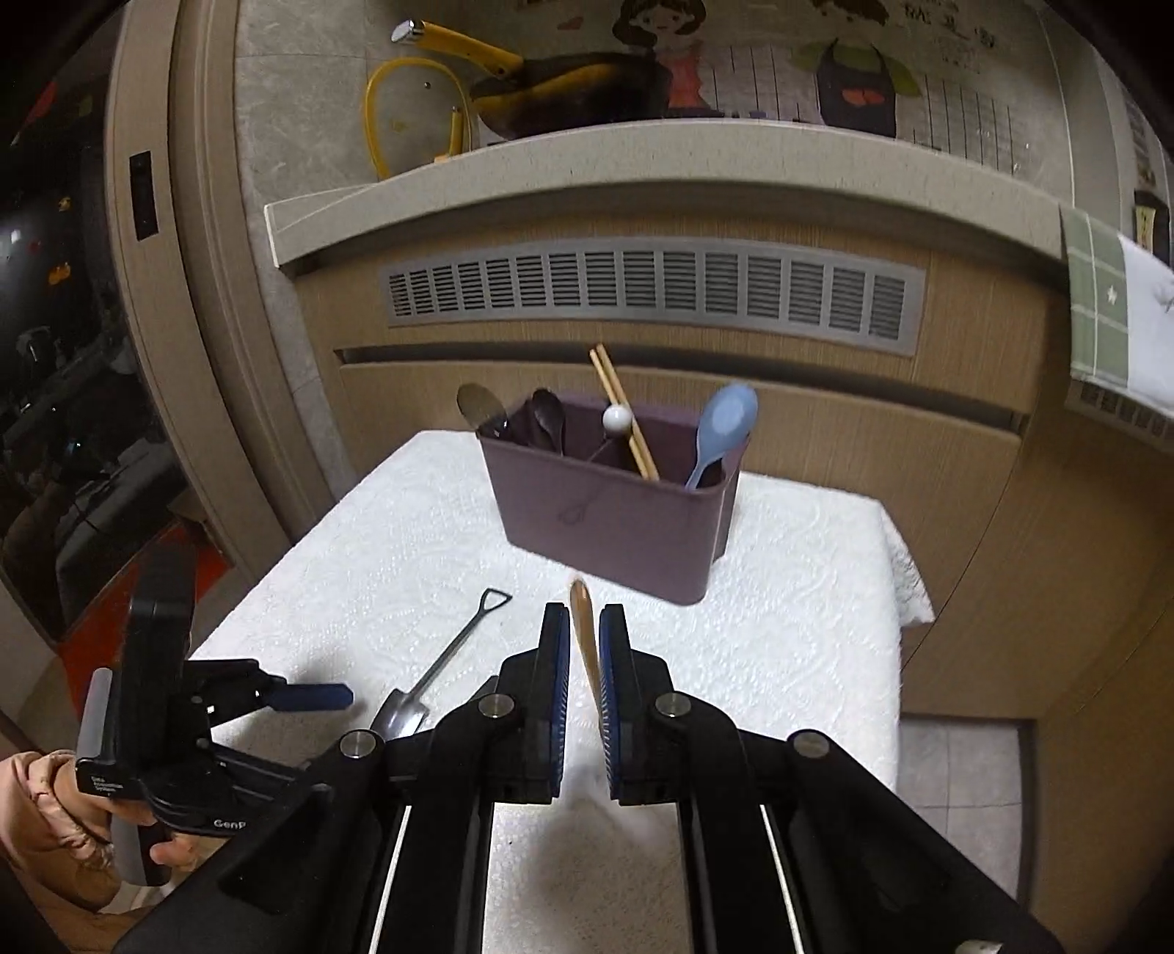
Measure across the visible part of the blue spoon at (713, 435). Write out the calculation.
True size: about 3.3 cm
Endpoints: (697, 426), (739, 449)
Size in pixels = sqrt((739 - 697)^2 + (449 - 426)^2) = 48 px
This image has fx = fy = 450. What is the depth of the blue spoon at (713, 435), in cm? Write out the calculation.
Distance from the camera = focal length * true size / size in pixels = 450 * 3.3 / 48 = 30.9 cm
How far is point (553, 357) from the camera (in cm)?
47.6
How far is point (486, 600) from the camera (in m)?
0.338
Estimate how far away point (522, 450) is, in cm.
30.9
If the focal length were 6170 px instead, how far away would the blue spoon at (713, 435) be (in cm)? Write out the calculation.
Distance from the camera = focal length * true size / size in pixels = 6170 * 3.3 / 48 = 424.2 cm
